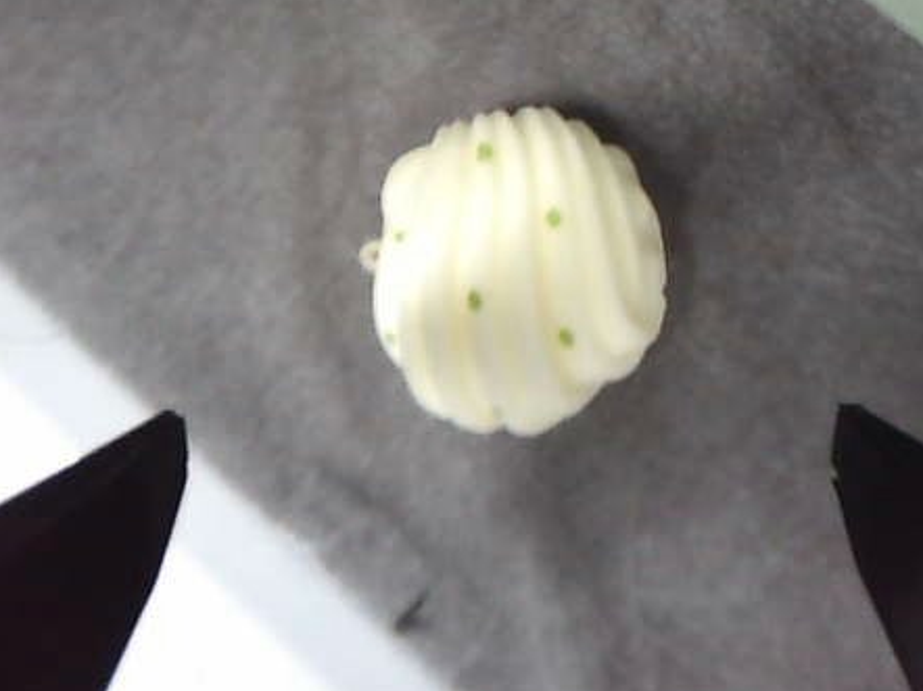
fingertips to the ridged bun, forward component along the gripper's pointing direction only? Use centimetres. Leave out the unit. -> 3.9
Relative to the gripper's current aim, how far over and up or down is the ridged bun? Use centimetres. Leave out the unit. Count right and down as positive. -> [0.1, -0.7]
